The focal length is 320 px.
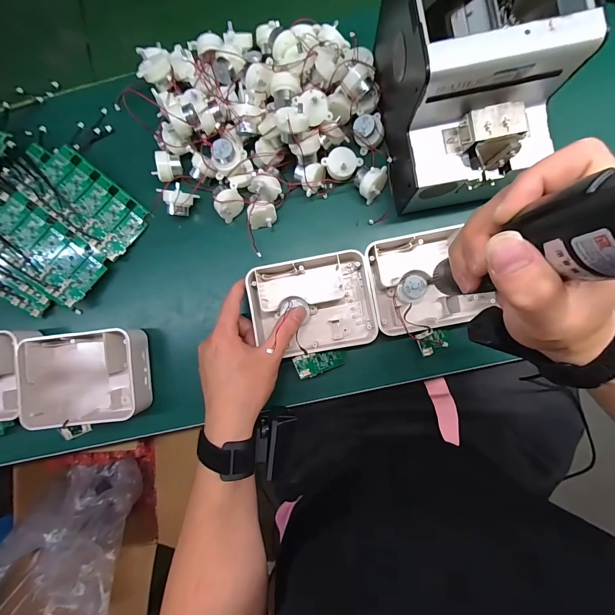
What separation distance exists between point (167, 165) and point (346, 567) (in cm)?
48.8

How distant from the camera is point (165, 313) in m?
0.380

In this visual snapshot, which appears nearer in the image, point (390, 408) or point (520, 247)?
point (520, 247)

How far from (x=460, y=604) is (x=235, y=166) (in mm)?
527

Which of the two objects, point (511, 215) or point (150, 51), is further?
point (150, 51)

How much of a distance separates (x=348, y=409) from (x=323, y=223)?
253mm

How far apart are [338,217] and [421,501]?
358 millimetres

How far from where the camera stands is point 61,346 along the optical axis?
388 millimetres

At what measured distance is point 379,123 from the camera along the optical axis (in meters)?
0.353

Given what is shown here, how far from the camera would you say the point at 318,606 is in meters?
0.325

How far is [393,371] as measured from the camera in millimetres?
368

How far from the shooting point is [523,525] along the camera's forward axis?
0.351 m

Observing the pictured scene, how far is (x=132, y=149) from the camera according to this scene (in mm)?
386

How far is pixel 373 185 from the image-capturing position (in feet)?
1.140

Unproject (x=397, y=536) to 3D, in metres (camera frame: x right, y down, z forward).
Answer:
(0.105, 0.267, 0.373)

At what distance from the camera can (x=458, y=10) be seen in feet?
0.836

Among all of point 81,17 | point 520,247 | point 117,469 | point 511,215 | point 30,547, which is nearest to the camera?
point 520,247

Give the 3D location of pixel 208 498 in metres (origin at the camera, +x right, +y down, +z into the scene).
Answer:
(-0.089, 0.172, 0.288)

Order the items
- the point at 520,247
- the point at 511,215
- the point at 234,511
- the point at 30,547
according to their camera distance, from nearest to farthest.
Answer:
1. the point at 520,247
2. the point at 511,215
3. the point at 234,511
4. the point at 30,547

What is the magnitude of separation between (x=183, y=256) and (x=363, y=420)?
1.043 feet

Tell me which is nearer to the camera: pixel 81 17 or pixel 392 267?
pixel 392 267

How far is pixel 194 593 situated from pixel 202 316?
0.859 feet

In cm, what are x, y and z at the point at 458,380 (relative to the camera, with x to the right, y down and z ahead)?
(22.8, 11.1, 48.4)
